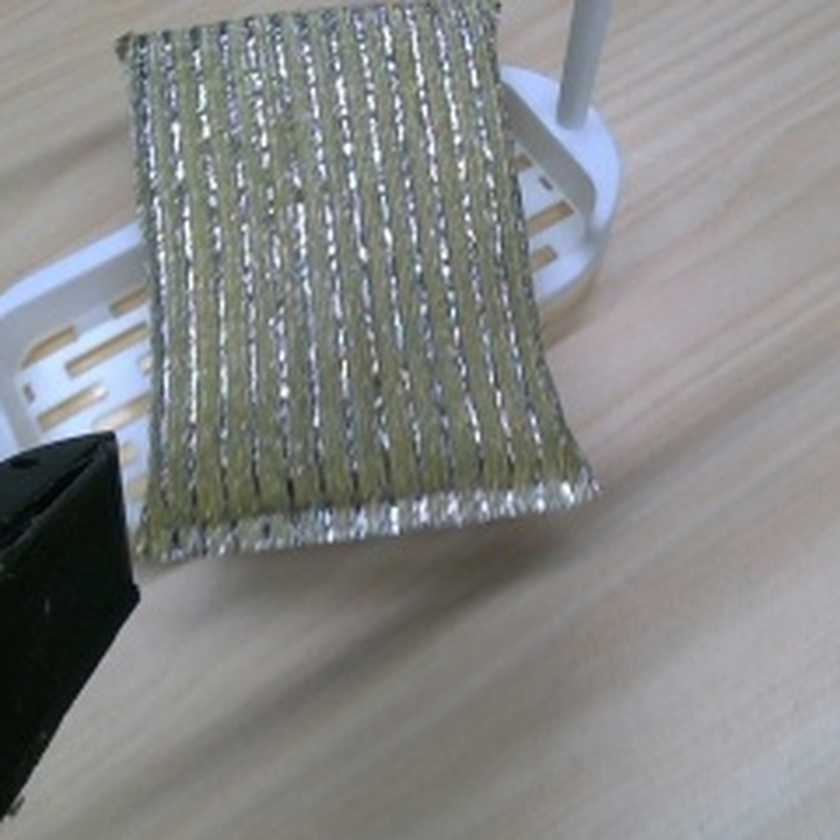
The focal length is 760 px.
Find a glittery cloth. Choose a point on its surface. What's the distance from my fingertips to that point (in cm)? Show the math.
Where the fingertips would meet: at (492, 470), depth ≈ 11.4 cm
Glittery cloth: at (358, 421), depth ≈ 16.0 cm
Ahead = object depth - fingertip depth = 16.0 - 11.4 = 4.6 cm
Right of the fingertips ≈ -2.4 cm
Down from the fingertips ≈ -0.7 cm
Total distance = √(ahead² + right² + down²) = √(4.6² + (-2.4)² + (-0.7)²) = 5.2 cm
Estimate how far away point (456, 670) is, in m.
0.171
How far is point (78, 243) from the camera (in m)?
0.212
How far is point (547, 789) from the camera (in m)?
0.163
